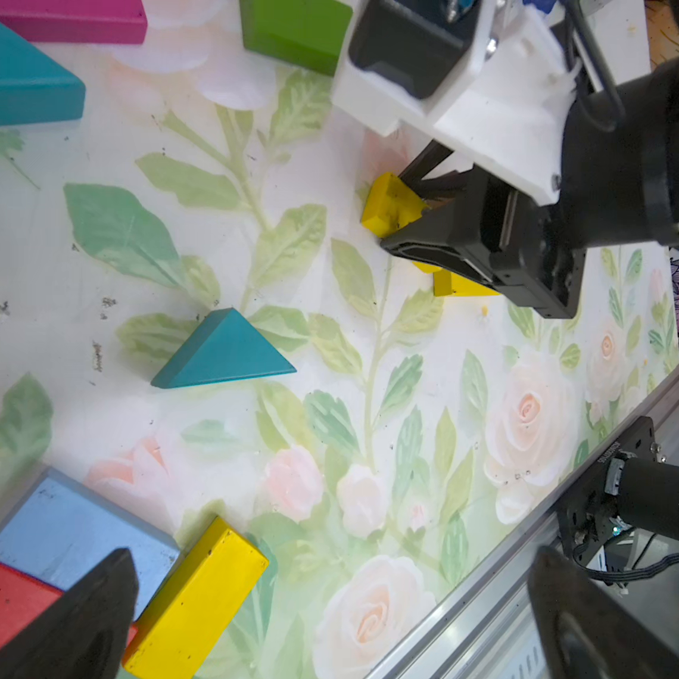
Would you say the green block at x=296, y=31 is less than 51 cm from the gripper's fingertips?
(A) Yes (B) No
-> A
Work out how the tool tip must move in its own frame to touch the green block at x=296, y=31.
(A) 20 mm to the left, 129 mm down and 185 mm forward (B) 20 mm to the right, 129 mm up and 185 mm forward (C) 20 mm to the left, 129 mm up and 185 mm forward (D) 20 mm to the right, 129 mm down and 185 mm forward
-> C
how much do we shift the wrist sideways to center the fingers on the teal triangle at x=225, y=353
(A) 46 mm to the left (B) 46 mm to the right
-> A
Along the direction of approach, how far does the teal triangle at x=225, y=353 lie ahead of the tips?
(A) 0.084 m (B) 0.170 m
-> A
